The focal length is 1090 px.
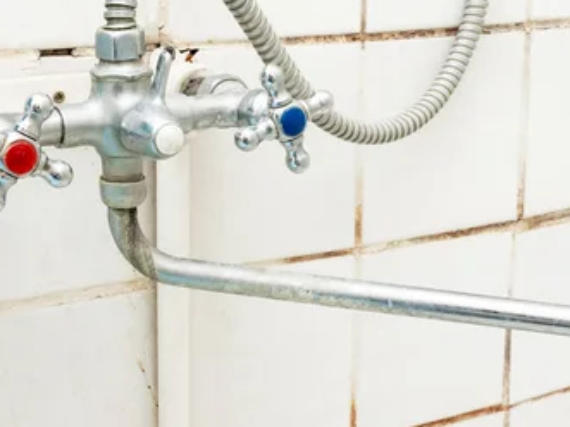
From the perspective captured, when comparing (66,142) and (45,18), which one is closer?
(66,142)

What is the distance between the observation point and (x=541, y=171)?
90 cm

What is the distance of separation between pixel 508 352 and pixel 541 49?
0.84 feet

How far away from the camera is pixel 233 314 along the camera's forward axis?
78 centimetres

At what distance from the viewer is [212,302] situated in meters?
0.76

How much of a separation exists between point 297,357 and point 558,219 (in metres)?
0.27

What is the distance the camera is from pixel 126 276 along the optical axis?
721 millimetres

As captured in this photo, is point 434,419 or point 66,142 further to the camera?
point 434,419

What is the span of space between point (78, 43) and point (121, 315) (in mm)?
184

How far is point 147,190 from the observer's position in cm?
66

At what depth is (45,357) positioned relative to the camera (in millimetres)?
703

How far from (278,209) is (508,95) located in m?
0.22

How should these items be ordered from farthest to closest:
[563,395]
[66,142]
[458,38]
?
[563,395]
[458,38]
[66,142]

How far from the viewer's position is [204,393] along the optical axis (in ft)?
2.54

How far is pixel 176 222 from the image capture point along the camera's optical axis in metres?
0.71

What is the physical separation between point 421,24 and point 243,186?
18cm

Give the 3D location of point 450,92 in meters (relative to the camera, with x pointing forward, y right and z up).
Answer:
(0.79, 0.12, 0.09)

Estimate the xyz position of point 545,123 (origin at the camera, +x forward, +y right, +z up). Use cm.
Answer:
(89, 21, 7)

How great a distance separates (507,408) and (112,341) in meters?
0.38

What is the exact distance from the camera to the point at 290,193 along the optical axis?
2.54 feet

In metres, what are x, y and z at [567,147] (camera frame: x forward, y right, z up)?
(0.91, 0.24, 0.06)

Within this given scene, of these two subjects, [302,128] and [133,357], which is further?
[133,357]

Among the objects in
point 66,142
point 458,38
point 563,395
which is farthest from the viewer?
point 563,395
